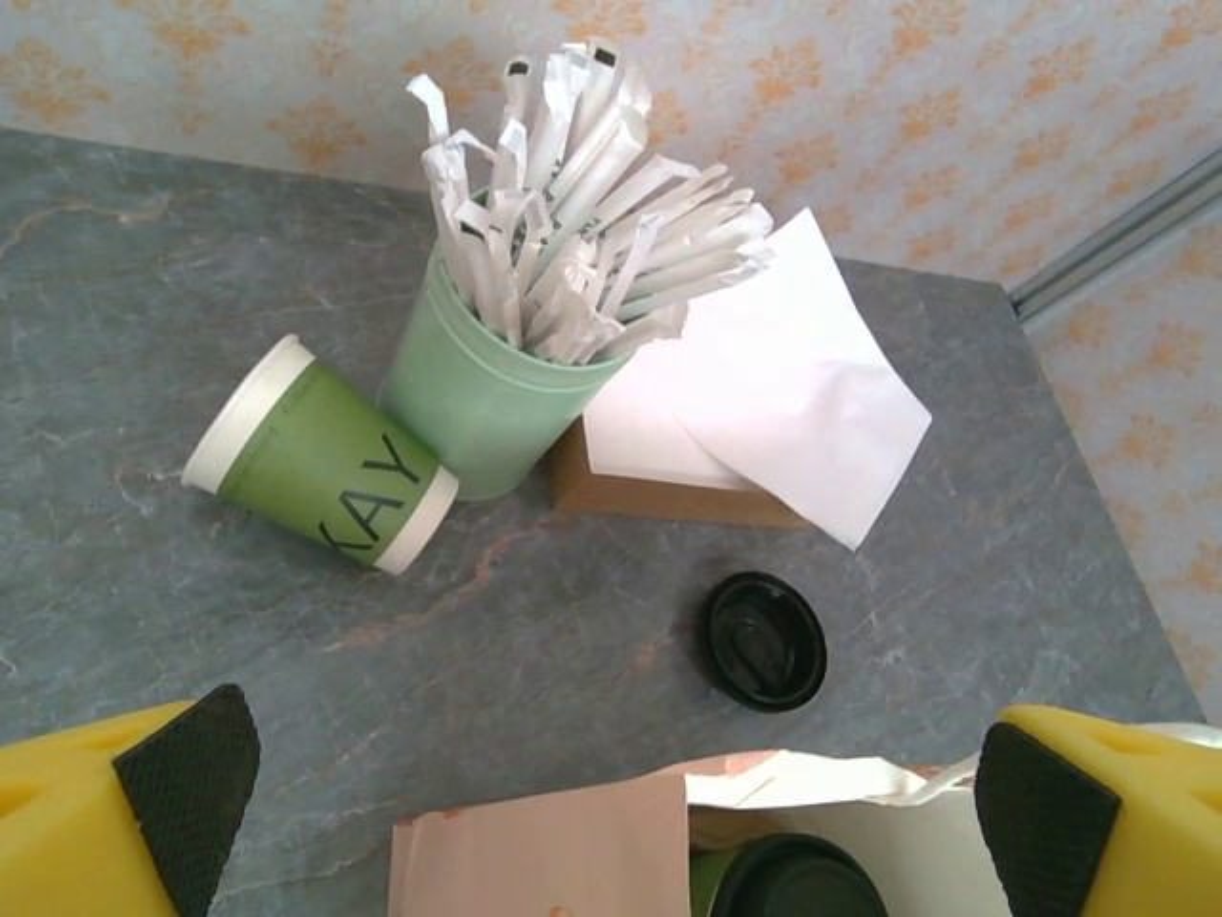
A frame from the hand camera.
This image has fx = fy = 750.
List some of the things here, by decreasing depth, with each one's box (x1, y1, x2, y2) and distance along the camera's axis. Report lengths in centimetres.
- white napkin: [584, 210, 932, 548], 54.7 cm
- black plastic lid: [699, 571, 827, 713], 49.3 cm
- brown napkin box: [550, 418, 810, 529], 44.7 cm
- green plastic cup: [378, 250, 626, 501], 36.0 cm
- green paper cup: [181, 334, 458, 575], 34.3 cm

